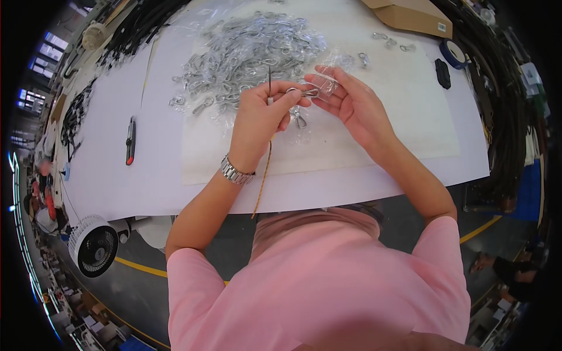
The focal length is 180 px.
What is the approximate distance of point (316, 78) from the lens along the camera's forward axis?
0.263 m

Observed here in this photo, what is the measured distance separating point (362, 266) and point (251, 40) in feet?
1.538

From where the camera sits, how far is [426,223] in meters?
0.294

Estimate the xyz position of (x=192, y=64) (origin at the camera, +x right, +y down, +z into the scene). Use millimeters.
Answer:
(-249, -303, 369)

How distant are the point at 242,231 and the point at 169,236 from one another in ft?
2.753

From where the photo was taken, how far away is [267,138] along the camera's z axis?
0.832 feet

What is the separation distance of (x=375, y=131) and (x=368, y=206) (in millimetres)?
296

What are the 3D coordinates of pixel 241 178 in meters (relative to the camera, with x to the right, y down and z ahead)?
(-0.064, 0.003, 0.262)

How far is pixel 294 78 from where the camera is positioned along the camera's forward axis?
1.137 ft

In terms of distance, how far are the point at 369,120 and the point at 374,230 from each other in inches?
13.99

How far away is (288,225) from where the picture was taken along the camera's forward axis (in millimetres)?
442

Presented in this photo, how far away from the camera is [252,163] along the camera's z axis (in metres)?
0.260

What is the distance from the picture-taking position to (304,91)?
0.272 metres

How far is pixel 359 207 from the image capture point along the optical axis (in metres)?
0.472

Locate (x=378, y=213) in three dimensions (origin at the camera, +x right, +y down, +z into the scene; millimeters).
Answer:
(275, 111, 470)

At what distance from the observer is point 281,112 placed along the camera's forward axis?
25.2cm

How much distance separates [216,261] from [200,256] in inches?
37.54

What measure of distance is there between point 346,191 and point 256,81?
28.5 centimetres
